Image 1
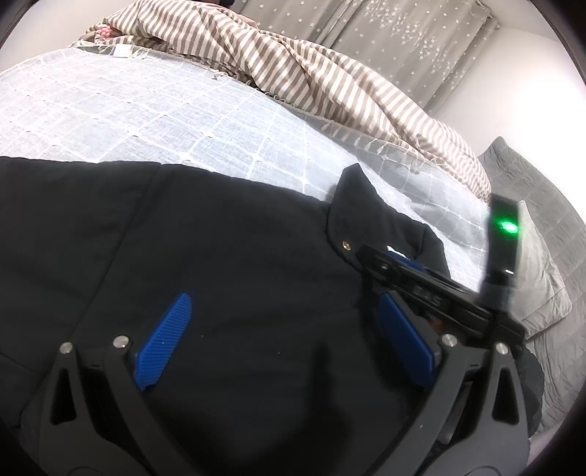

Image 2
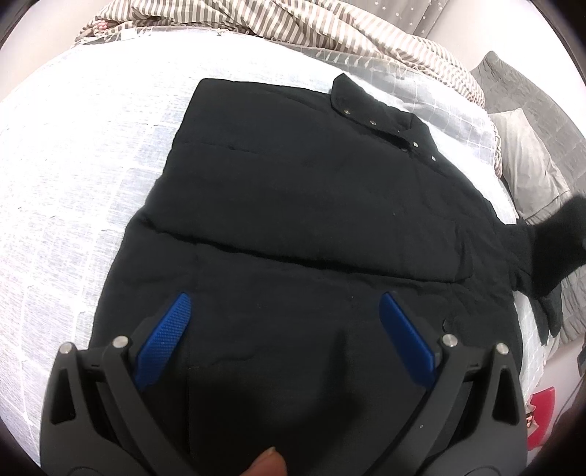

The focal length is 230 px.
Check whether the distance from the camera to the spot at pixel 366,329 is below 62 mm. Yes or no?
no
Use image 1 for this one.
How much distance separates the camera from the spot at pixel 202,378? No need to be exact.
87 mm or so.
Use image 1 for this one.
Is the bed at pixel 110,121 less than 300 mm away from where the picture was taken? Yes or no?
yes
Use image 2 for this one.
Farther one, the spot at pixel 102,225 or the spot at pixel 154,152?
The spot at pixel 154,152.
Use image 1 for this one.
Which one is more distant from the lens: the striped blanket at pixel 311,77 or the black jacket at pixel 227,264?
The striped blanket, it's more distant.
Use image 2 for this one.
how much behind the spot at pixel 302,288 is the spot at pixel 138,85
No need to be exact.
By about 65 mm.
